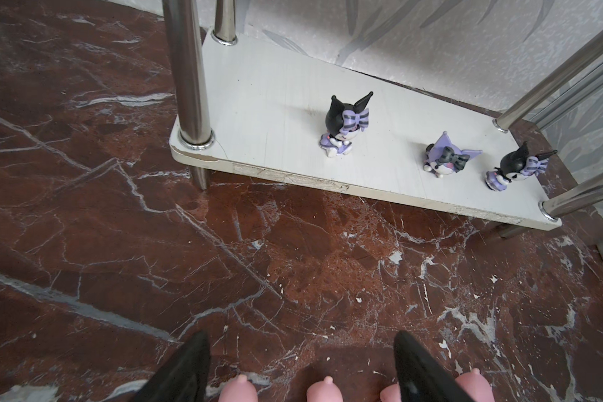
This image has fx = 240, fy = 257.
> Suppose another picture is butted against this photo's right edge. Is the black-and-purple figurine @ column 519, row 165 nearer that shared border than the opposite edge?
yes
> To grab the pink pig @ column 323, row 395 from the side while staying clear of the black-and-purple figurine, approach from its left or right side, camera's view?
left
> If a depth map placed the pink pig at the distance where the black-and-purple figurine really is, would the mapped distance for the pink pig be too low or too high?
too high
